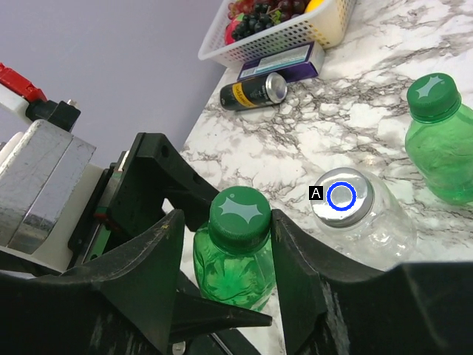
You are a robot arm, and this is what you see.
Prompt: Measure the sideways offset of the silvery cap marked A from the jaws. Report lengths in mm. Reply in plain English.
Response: 95 mm to the right.

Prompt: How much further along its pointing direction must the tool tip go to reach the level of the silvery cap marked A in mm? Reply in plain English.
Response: 66 mm more.

